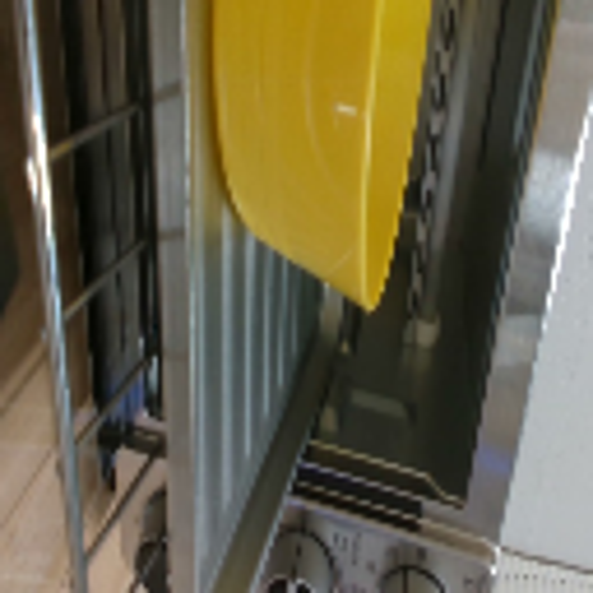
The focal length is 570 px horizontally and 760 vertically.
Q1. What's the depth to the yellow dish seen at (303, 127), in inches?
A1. 5.4 in

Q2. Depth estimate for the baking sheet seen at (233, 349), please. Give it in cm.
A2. 20.2 cm

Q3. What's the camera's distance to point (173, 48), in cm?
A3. 13.6 cm

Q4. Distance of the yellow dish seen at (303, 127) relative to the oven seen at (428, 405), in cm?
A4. 21.3 cm

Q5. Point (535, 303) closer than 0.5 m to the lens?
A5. yep

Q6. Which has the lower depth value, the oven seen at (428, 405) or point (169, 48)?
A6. point (169, 48)

